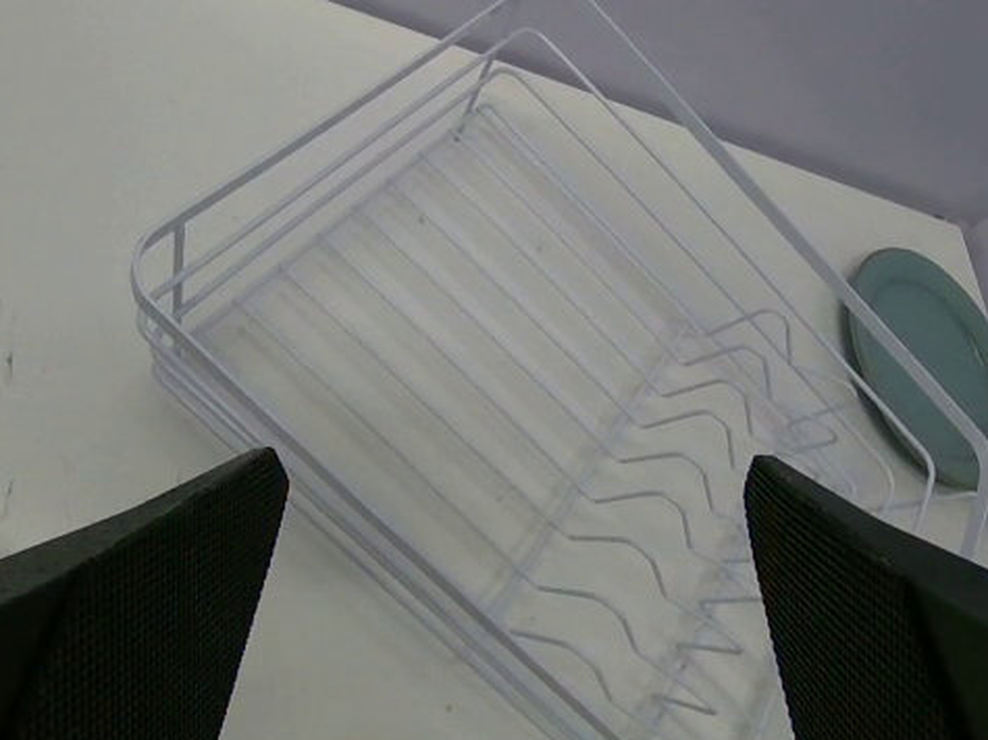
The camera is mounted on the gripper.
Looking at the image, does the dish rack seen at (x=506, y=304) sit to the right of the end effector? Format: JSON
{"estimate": false}
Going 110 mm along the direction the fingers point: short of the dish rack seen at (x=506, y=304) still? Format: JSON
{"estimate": true}
